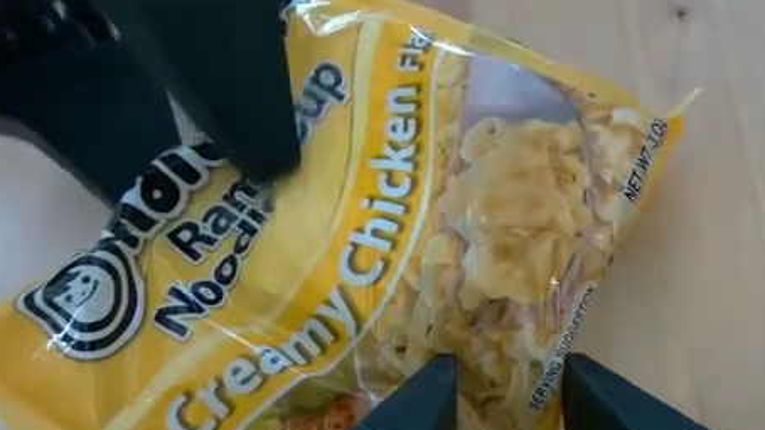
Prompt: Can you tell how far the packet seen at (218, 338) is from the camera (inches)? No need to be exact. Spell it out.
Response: five inches

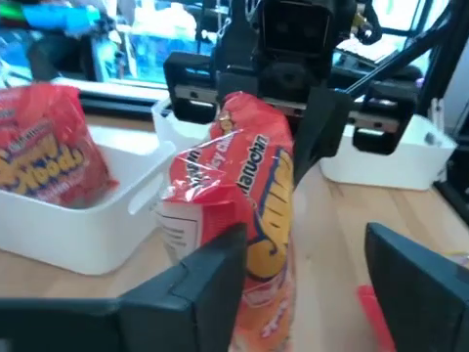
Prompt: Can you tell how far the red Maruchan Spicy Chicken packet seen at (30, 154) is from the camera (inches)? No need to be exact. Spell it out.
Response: eleven inches

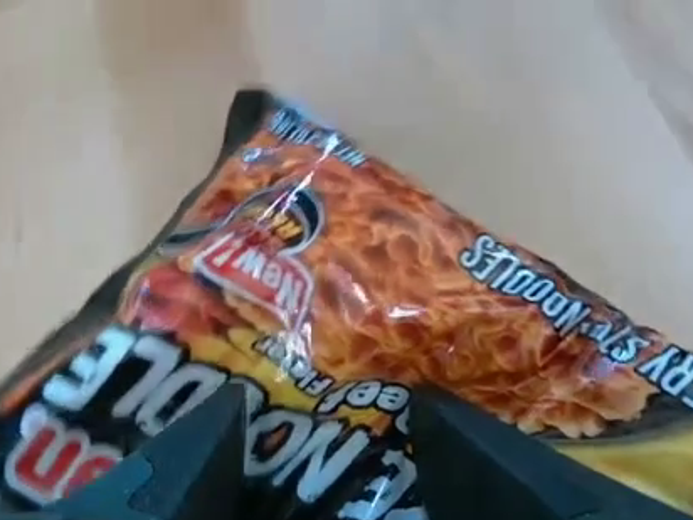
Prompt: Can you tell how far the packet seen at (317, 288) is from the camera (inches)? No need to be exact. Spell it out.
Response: five inches

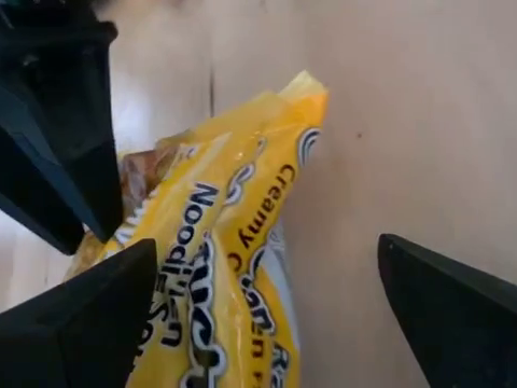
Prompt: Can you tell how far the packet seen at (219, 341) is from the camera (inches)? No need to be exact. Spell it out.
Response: four inches

